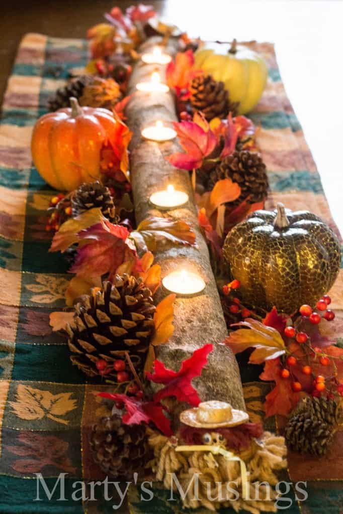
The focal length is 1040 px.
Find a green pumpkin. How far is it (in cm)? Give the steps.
Position in the image: (281, 259)
Edge pixels: (223, 255), (339, 262)
Size in pixels = sqrt((339 - 223)^2 + (262 - 255)^2) = 116 px
Real size ≈ 10.7 cm
Depth = focal length * real size / size in pixels = 1040 * 10.7 / 116 = 95.9 cm
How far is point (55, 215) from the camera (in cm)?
110.5
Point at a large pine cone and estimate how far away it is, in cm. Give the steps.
Position in the image: (111, 324)
Edge pixels: (78, 366), (145, 284)
Size in pixels = sqrt((145 - 78)^2 + (366 - 284)^2) = 106 px
Real size ≈ 8.9 cm
Depth = focal length * real size / size in pixels = 1040 * 8.9 / 106 = 87.3 cm
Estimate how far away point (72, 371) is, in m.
0.931
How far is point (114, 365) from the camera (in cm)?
87.4
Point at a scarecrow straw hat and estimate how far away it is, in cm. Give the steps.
Position in the image: (213, 415)
Edge pixels: (179, 415), (248, 415)
Size in pixels = 248 - 179 = 69 px
Real size ≈ 5.2 cm
Depth = focal length * real size / size in pixels = 1040 * 5.2 / 69 = 78.4 cm
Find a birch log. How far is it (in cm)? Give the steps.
Position in the image: (172, 258)
Edge pixels: (142, 47), (216, 397)
Size in pixels = sqrt((216 - 142)^2 + (397 - 47)^2) = 358 px
Real size ≈ 33.4 cm
Depth = focal length * real size / size in pixels = 1040 * 33.4 / 358 = 97.0 cm
